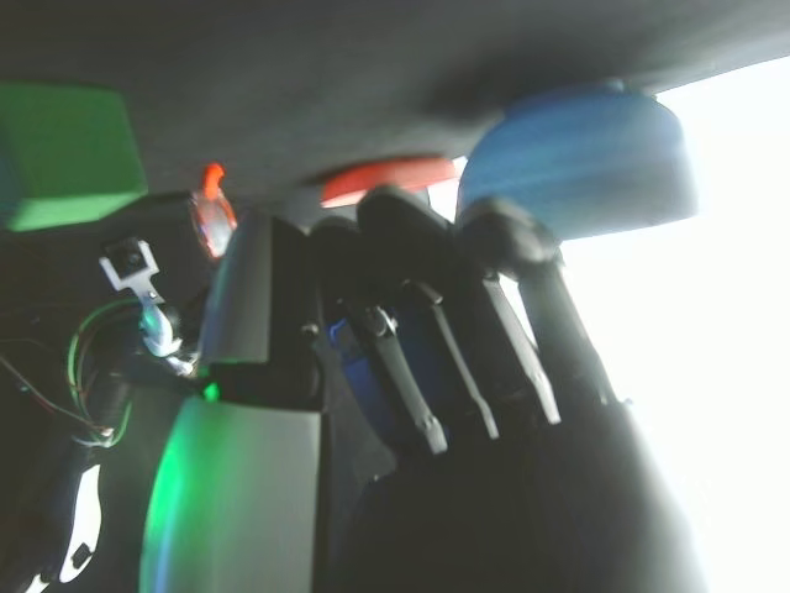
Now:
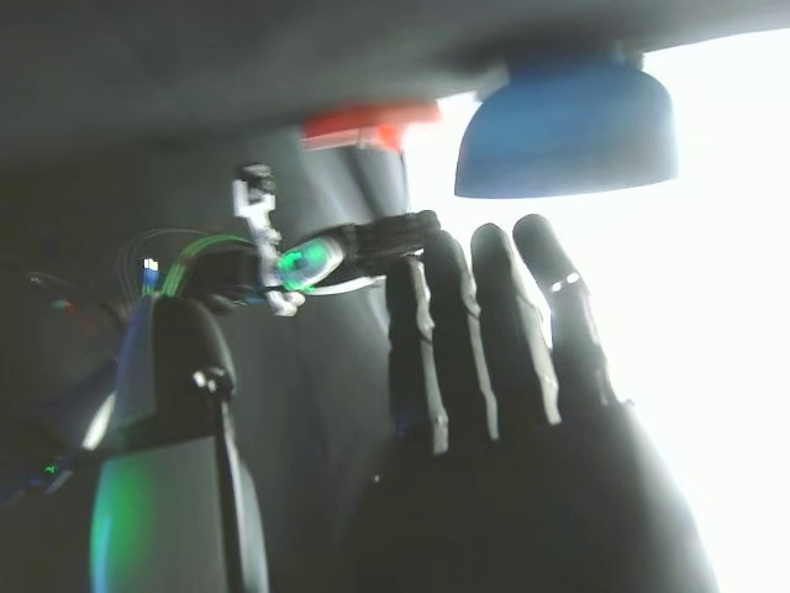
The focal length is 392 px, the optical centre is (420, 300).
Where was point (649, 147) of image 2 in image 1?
[663, 170]
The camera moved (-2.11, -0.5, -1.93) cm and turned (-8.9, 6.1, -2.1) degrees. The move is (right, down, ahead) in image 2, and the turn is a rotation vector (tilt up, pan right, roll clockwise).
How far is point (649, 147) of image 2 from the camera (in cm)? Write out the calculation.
Same point in image 1: (663, 170)
Lens distortion: small
Corrected for the turn = (663, 170) rotated by (8.9, -6.1, 2.1) degrees = (627, 117)
Parallax in y = 117 - 147 = -30 px
Pixels from centre = 117 - 300 = -183 px
Depth = (focal length × move down - pixels from centre × move ahead) / parallax = (392 × (-0.5) - (-183) × (-1.93)) / (-30) = (-196 - 353.19) / (-30) = -549.19 / (-30) = 18.3 cm
